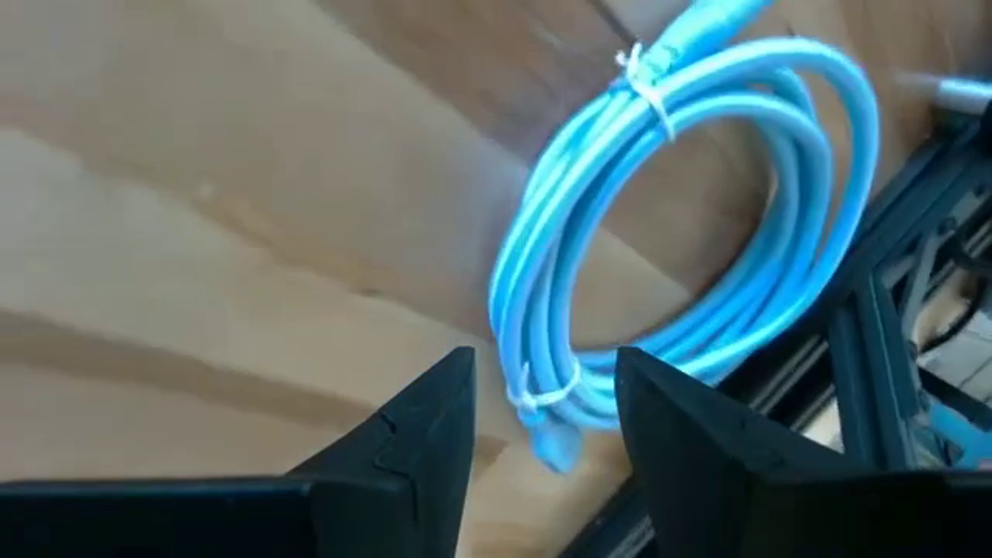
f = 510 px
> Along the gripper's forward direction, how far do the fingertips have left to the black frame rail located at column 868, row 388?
9.1 centimeters or so.
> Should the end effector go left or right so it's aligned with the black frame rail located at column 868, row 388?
Looks like right.
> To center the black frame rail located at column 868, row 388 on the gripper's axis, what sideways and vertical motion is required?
Move 14.7 centimeters right and 6.5 centimeters down.
